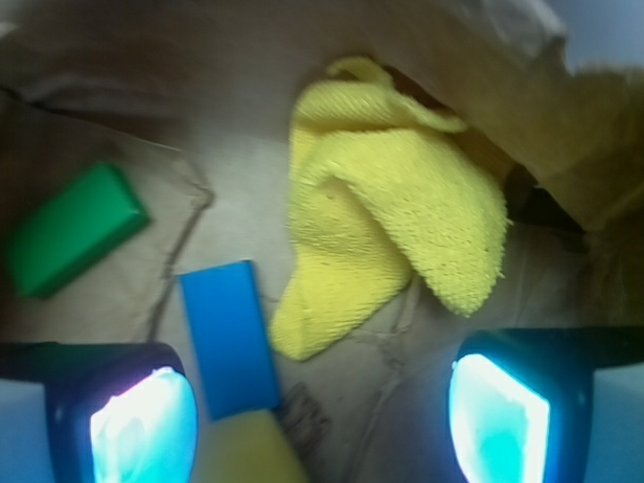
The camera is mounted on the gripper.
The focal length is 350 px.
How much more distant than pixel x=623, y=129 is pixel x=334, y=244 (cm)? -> 7.0 centimetres
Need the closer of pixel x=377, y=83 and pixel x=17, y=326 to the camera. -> pixel x=377, y=83
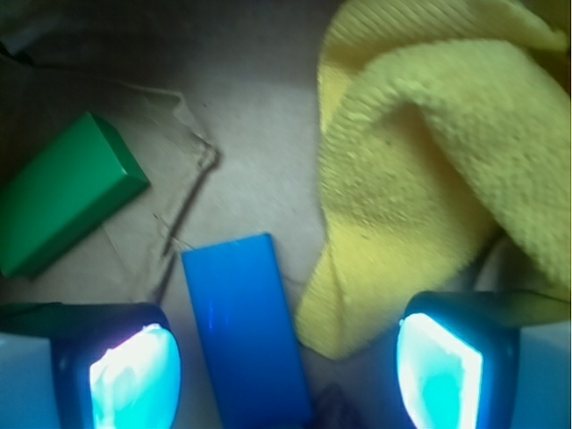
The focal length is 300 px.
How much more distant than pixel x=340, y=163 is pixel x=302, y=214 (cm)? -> 2.6 centimetres
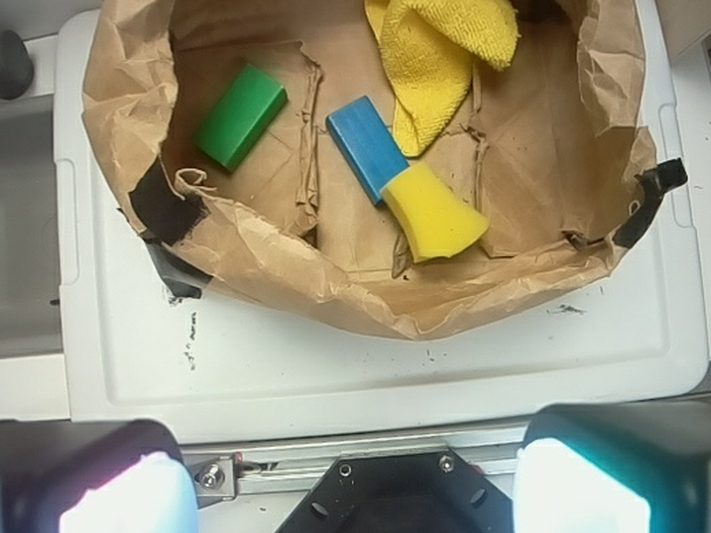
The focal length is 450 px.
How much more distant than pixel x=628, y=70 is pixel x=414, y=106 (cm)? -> 9.0 centimetres
